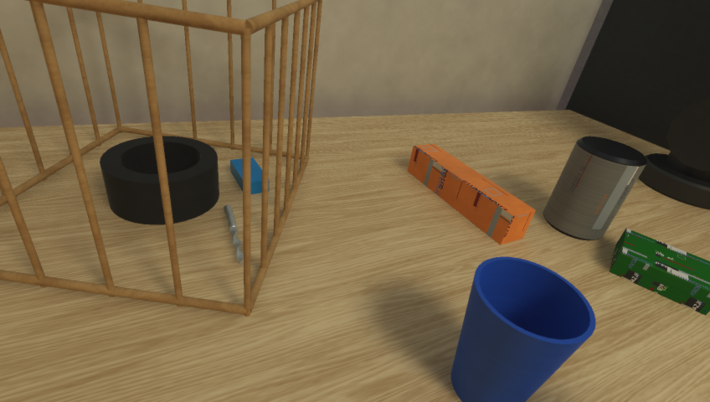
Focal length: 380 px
The cup located at (507, 348) sits 21.6 cm from the camera.
The box located at (471, 193) sits 46.0 cm from the camera.
The segment joining the box located at (471, 193) and the cup located at (507, 348) has a length of 26.7 cm.
From the look of it, point (254, 302) is 30.7 cm from the camera.
From the lens, point (272, 398) is about 24.8 cm away.
The distance between the lens and point (500, 286) is 26.8 cm.
From the camera's viewpoint, the farther of point (463, 303) and point (585, 302) is point (463, 303).
The distance between the lens and point (702, 270) is 40.0 cm.
